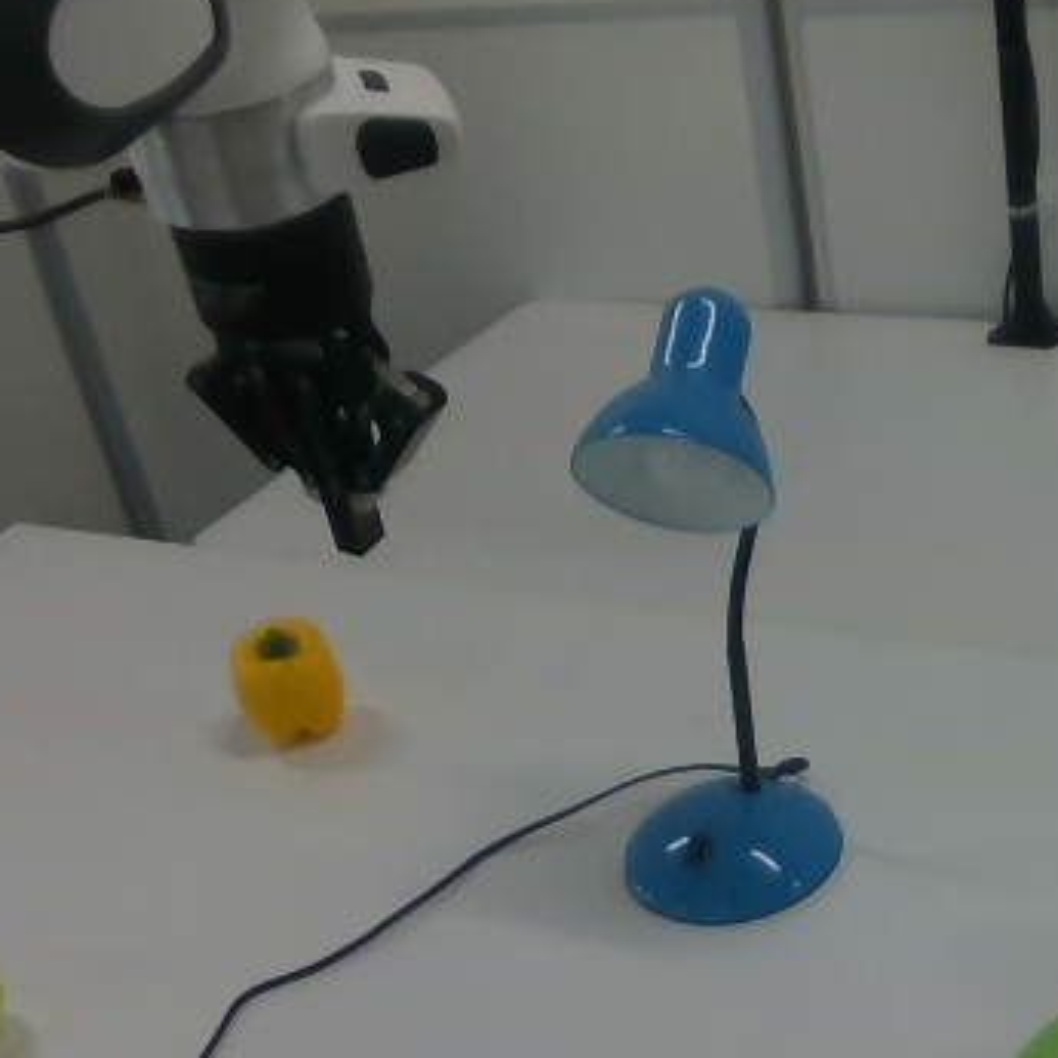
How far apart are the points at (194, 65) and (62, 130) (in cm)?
5.5
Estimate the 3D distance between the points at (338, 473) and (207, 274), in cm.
11.4
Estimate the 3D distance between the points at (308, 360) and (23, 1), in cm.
22.2
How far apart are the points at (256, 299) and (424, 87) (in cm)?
11.2
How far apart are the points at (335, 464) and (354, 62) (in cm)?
17.4
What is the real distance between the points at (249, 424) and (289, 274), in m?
0.110
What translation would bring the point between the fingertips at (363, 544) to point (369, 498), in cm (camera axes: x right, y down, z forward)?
0.8, -2.0, -2.1
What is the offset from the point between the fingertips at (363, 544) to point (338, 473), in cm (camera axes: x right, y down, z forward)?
-0.1, -2.8, -4.4
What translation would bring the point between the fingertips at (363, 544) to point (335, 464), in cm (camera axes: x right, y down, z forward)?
-0.1, -3.2, -4.7
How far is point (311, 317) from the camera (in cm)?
77.9
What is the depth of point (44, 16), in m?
0.611
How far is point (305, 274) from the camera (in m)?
0.767
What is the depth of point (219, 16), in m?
0.674
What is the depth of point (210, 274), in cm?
76.4
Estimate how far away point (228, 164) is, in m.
0.723
